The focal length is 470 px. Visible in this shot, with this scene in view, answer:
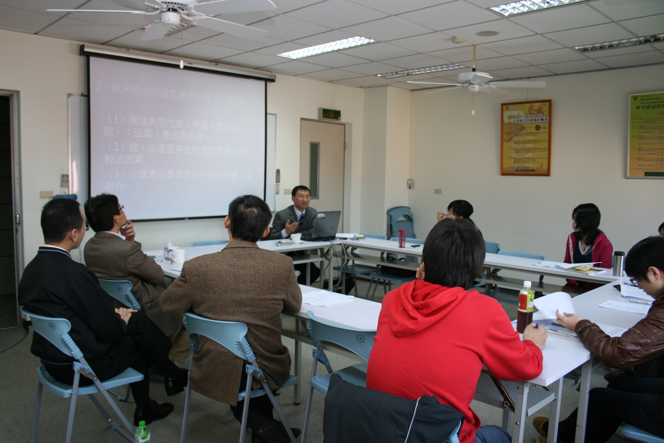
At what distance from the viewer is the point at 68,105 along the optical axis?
4.55 m

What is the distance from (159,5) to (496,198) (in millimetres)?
4946

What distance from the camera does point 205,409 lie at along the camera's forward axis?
280 centimetres

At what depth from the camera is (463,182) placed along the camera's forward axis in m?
6.68

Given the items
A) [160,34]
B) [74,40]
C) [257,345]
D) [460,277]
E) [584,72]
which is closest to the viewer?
[460,277]

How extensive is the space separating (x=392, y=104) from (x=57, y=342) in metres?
5.77

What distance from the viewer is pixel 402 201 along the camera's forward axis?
23.9ft

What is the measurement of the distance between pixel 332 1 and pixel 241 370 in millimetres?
2672

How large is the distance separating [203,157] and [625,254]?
180 inches

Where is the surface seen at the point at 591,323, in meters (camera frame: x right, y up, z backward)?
(1.08, -0.43, -1.96)

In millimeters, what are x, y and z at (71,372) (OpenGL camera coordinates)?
(-1180, -685, -2133)

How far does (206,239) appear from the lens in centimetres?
567

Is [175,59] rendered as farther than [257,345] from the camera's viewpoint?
Yes

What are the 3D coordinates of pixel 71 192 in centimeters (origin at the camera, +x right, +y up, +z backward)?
(-256, 28, -462)

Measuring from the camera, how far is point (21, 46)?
168 inches

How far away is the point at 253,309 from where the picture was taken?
2104 mm

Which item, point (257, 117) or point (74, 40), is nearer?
point (74, 40)

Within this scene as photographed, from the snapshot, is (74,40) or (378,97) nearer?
(74,40)

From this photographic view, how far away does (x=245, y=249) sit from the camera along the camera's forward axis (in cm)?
215

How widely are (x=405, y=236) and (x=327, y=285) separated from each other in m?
1.08

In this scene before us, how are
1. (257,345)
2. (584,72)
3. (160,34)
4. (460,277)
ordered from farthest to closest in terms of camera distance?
(584,72), (160,34), (257,345), (460,277)

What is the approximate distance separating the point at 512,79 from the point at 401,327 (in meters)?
5.55

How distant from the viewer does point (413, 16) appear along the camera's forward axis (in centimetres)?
372
